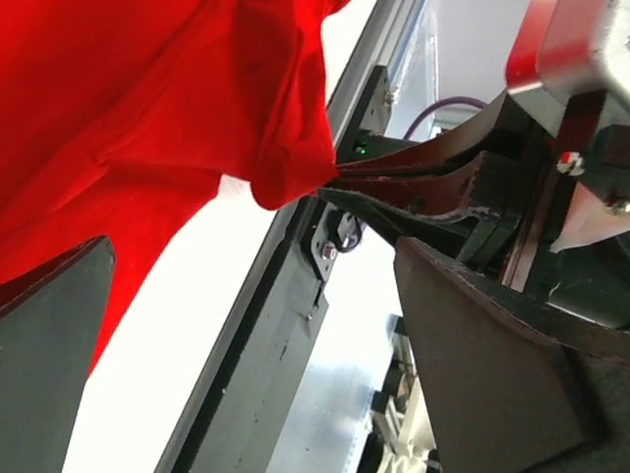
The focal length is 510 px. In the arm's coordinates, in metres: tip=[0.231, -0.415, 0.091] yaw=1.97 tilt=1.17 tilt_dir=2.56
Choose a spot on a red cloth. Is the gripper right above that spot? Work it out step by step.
Red cloth: at (34, 39)
Where the gripper would land: (85, 209)
Error right in the image ≈ -0.009 m
Error up in the image ≈ 0.058 m
Image right, in the arm's axes = (cos(yaw), sin(yaw)) = (cos(1.97), sin(1.97)) = (-0.389, 0.921)
Image up, in the arm's axes = (-sin(yaw), cos(yaw)) = (-0.921, -0.389)
Move = error right × image right + error up × image up = -0.009 × (-0.389, 0.921) + 0.058 × (-0.921, -0.389) = (-0.050, -0.031) m
New position = tip + move = (0.231, -0.415) + (-0.050, -0.031) = (0.181, -0.446) m
Length of the move = √((-0.050)² + (-0.031)²) = 0.059 m
Lined up (within 0.02 m)? 0.059 ≥ 0.02, so no
